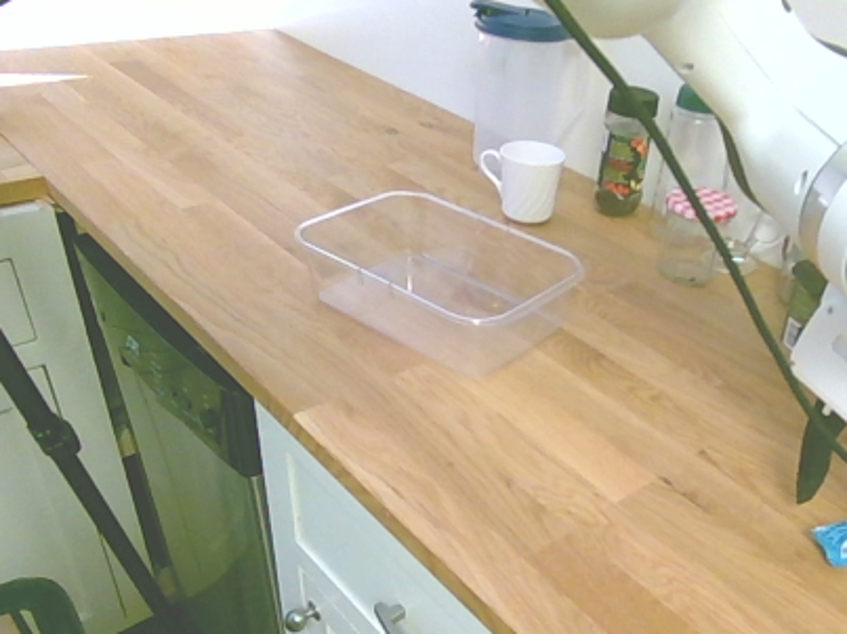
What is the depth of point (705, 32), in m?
0.398
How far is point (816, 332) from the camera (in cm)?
57.8
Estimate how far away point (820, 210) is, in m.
0.409
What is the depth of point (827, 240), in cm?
40.7
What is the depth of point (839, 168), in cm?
40.0
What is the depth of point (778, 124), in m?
0.444
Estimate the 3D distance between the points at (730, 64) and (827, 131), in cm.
6.0
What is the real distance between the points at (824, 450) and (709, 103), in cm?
28.0
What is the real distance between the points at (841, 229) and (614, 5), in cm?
17.7
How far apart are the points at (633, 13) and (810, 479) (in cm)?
43.0
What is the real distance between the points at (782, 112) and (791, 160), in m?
0.031
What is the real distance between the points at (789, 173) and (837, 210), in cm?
4.8
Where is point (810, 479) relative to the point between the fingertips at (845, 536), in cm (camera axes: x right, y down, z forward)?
-2.5, -4.3, 0.5
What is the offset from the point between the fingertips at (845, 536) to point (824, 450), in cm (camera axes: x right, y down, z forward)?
-2.1, -6.6, -1.5
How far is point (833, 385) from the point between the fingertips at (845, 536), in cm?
12.4
